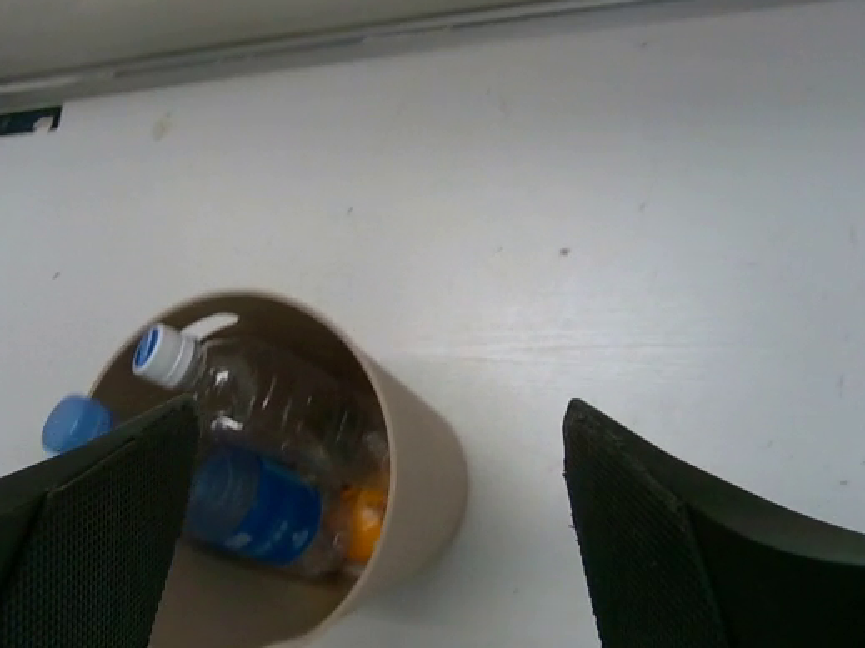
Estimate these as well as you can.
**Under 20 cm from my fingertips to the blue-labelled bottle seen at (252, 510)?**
no

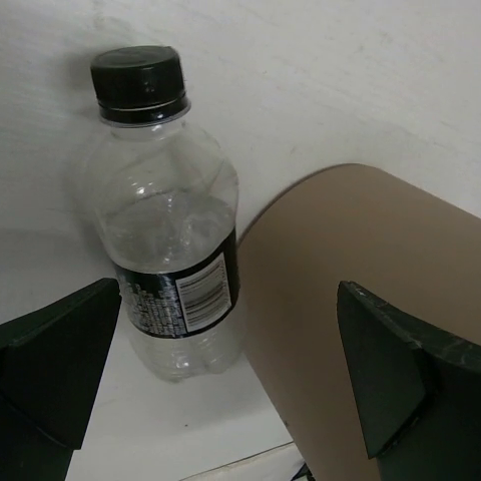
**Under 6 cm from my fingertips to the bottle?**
yes

